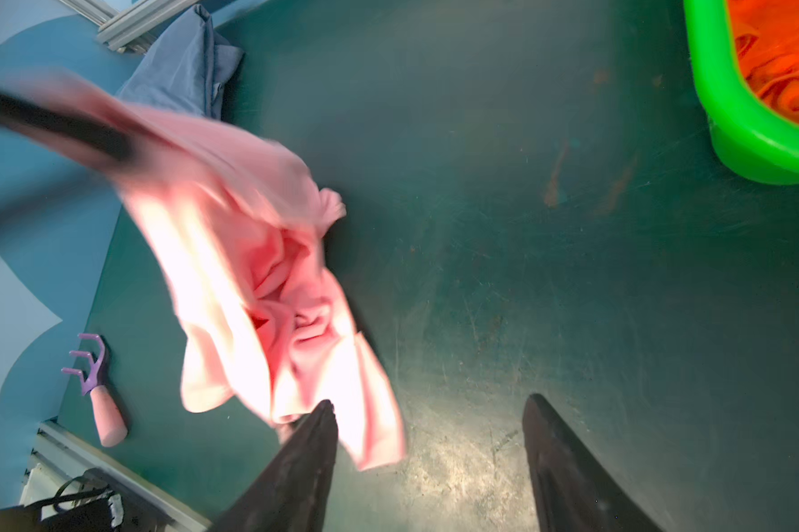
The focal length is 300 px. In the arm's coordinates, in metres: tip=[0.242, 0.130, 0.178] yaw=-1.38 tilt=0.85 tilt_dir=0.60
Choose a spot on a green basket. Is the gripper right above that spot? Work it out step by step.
Green basket: pixel (764, 146)
Where the gripper would land: (507, 374)
Gap right in the image ≈ 0.142 m
Gap up in the image ≈ 0.104 m
Image right, in the arm's axes = (cos(yaw), sin(yaw)) = (cos(-1.38), sin(-1.38)) = (0.190, -0.982)
Image up, in the arm's axes = (-sin(yaw), cos(yaw)) = (0.982, 0.190)
Move = gap right · image right + gap up · image up = 0.142 · (0.190, -0.982) + 0.104 · (0.982, 0.190) = (0.129, -0.120) m
Goal = tip + move = (0.242, 0.130) + (0.129, -0.120) = (0.371, 0.010) m
Length of the move = √(0.129² + (-0.120)²) = 0.176 m
Lined up (within 0.02 m)? 0.176 ≥ 0.02, so no
